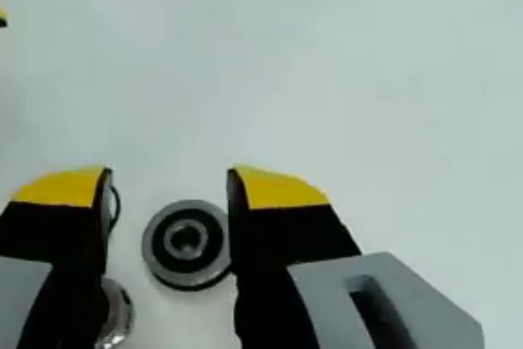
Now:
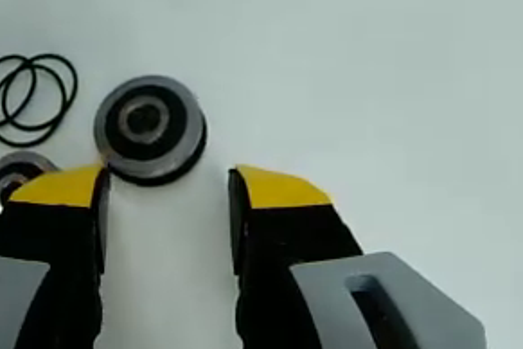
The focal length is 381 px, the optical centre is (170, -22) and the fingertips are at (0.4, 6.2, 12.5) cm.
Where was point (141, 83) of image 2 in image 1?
[181, 207]
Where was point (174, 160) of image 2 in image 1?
[214, 270]
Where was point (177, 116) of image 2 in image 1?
[214, 234]
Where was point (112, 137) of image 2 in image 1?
[158, 253]
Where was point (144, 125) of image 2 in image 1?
[186, 241]
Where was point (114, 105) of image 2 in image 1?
[159, 225]
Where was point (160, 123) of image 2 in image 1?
[200, 242]
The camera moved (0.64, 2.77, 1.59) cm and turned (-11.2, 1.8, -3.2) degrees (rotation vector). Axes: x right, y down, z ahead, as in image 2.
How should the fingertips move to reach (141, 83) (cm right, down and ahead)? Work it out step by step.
Match in image 1: (181, 207)
Lens distortion: too large to triangulate
Depth by eye: about 14.7 cm
Right of the camera: about -1.2 cm
Down from the camera: about 4.2 cm
From the fingertips = (right, down, depth) - fingertips = (-1.2, 4.2, 14.7) - (0.4, 6.2, 12.5) = (-1.6, -2.0, 2.2) cm
Between the fingers? no
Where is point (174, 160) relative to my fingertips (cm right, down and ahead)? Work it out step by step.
Match in image 1: (214, 270)
Lens distortion: too large to triangulate
Depth by eye: about 12.3 cm
Right of the camera: about 0.1 cm
Down from the camera: about 6.4 cm
From the fingertips = (right, down, depth) - fingertips = (0.1, 6.4, 12.3) - (0.4, 6.2, 12.5) = (-0.3, 0.2, -0.2) cm
Between the fingers? yes
